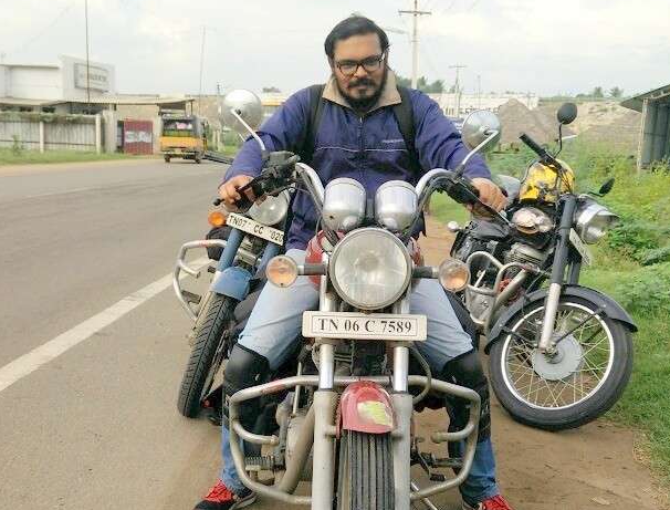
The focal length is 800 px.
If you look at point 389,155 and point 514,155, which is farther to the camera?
point 514,155

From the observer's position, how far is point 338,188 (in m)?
2.56

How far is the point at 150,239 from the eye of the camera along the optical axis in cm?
1092

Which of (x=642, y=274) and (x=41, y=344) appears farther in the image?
(x=642, y=274)

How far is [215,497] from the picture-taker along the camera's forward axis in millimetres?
3218

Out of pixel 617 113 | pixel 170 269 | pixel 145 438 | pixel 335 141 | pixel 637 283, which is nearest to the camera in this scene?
pixel 335 141

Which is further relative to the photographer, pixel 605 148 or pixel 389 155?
pixel 605 148

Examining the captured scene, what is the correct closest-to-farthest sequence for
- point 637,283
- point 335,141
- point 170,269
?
1. point 335,141
2. point 637,283
3. point 170,269

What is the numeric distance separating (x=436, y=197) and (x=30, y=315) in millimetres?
13992

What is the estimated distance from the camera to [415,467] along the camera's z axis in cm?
380

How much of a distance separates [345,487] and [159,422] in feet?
6.81

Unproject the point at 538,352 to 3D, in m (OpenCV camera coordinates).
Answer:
(1.14, 0.55, 4.47)

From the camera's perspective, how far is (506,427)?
14.3ft

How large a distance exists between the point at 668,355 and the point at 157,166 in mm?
30372

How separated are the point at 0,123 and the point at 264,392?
44.9m

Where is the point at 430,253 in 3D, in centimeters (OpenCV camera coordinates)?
(124, -1, 1035)

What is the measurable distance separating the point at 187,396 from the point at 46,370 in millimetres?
1232

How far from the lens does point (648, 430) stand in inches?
170

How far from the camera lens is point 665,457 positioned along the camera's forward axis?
12.8 ft

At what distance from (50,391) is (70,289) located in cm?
282

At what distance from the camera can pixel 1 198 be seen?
601 inches

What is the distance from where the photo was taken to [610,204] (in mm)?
12155

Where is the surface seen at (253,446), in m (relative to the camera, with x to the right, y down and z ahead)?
(-0.32, 0.76, 3.19)
